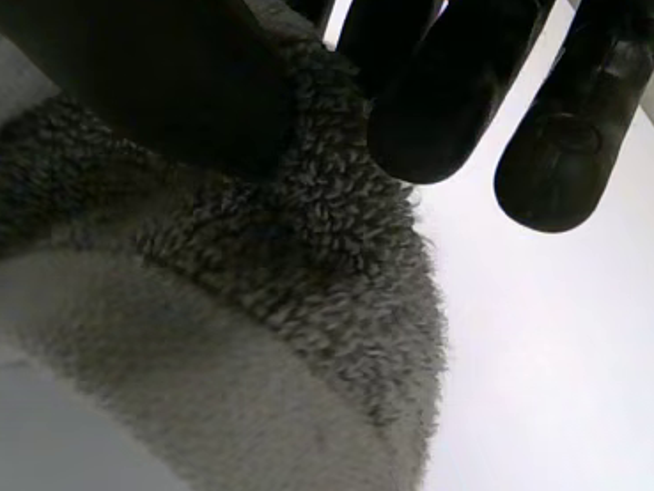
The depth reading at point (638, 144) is 0.55 m.
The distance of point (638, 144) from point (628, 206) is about 0.10 m.
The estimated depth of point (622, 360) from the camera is 0.36 m.
